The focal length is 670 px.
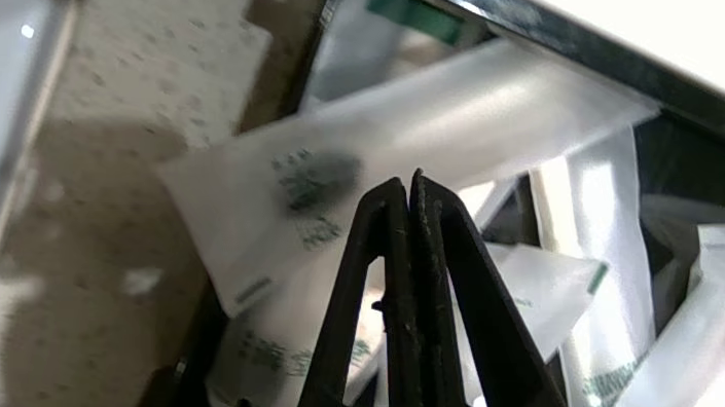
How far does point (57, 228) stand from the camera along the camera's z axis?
0.21 metres

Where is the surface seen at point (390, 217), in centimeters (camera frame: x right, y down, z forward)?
(0.5, 0.3, 11.7)

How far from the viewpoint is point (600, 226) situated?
7.80 inches

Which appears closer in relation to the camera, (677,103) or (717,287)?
(677,103)

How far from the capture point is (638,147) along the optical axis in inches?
8.07

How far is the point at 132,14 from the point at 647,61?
0.14 m

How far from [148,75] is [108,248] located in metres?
0.06

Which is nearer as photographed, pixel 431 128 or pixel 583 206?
pixel 431 128

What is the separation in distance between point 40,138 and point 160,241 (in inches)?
1.86

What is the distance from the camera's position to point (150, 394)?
8.73 inches

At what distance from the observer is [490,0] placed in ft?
0.47

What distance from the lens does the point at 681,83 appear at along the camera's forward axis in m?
0.15

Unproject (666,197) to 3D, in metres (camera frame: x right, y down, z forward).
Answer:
(0.095, -0.002, 0.211)

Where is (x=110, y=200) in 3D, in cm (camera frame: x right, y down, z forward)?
(-7.9, -0.1, 20.9)

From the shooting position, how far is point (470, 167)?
0.16 meters

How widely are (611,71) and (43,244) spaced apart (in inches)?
6.78

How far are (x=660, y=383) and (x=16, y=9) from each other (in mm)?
393

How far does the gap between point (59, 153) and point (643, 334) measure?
19.0 centimetres

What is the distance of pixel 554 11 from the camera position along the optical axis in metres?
0.14

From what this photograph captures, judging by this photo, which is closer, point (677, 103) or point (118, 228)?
point (677, 103)

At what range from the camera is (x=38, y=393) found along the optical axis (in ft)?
0.72
